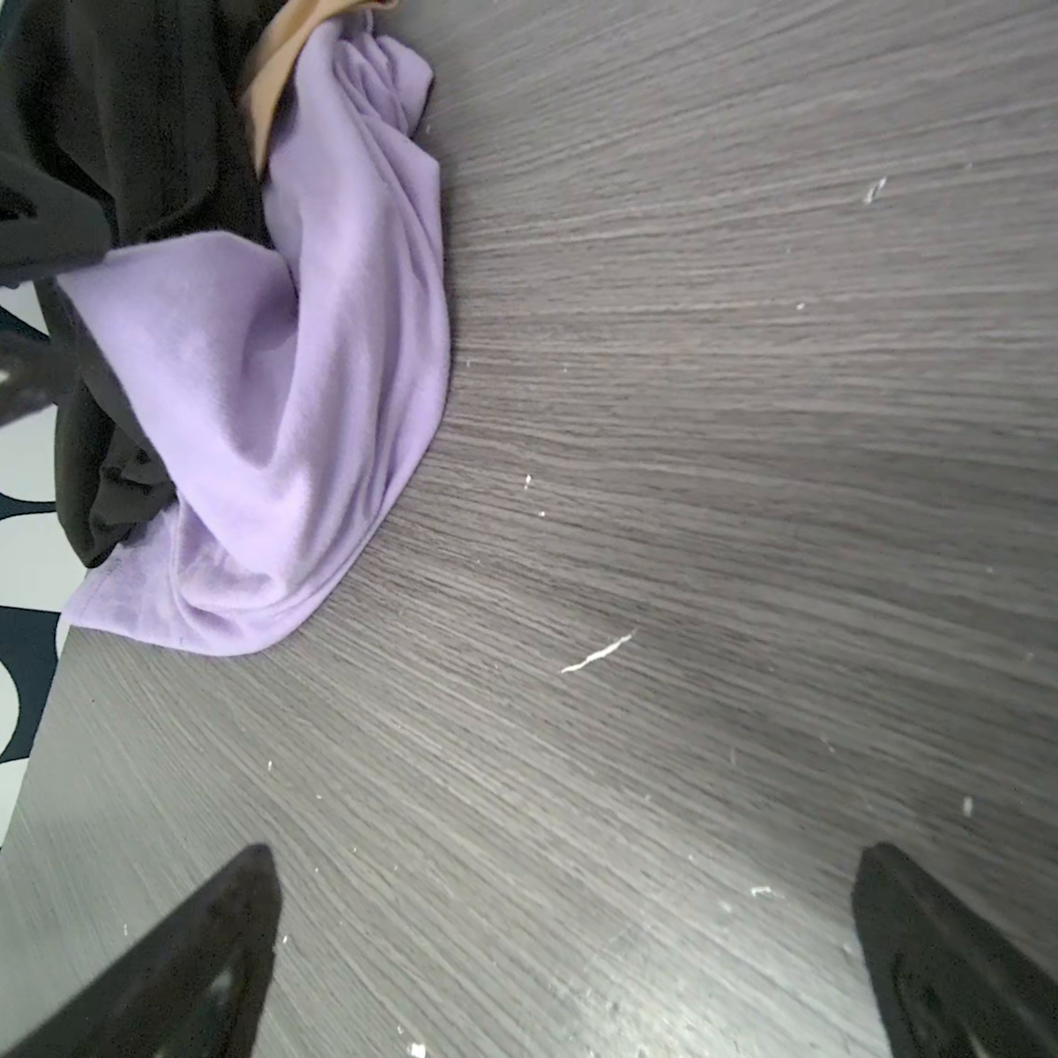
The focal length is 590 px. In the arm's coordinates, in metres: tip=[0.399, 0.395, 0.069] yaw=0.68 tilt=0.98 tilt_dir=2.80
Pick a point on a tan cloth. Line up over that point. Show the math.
Tan cloth: at (266, 75)
Going straight down, the gripper lands at: (702, 835)
Error right in the image ~ -0.135 m
Error up in the image ~ 0.256 m
Image right, in the arm's axes = (cos(yaw), sin(yaw)) = (cos(0.68), sin(0.68)) = (0.778, 0.629)
Image up, in the arm's axes = (-sin(yaw), cos(yaw)) = (-0.629, 0.778)
Move = error right * image right + error up * image up = -0.135 * (0.778, 0.629) + 0.256 * (-0.629, 0.778) = (-0.266, 0.114) m
Goal = tip + move = (0.399, 0.395) + (-0.266, 0.114) = (0.133, 0.509) m
Distance to move = sqrt((-0.266)**2 + 0.114**2) = 0.289 m
Lined up already (within 0.02 m)? 0.289 >= 0.02, so no
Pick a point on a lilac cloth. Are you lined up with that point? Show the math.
Lilac cloth: at (278, 354)
Going straight down, the gripper lands at: (702, 835)
Error right in the image ~ -0.133 m
Error up in the image ~ 0.144 m
Image right, in the arm's axes = (cos(yaw), sin(yaw)) = (cos(0.68), sin(0.68)) = (0.778, 0.629)
Image up, in the arm's axes = (-sin(yaw), cos(yaw)) = (-0.629, 0.778)
Move = error right * image right + error up * image up = -0.133 * (0.778, 0.629) + 0.144 * (-0.629, 0.778) = (-0.194, 0.028) m
Goal = tip + move = (0.399, 0.395) + (-0.194, 0.028) = (0.205, 0.423) m
Distance to move = sqrt((-0.194)**2 + 0.028**2) = 0.196 m
Lined up (within 0.02 m)? 0.196 >= 0.02, so no
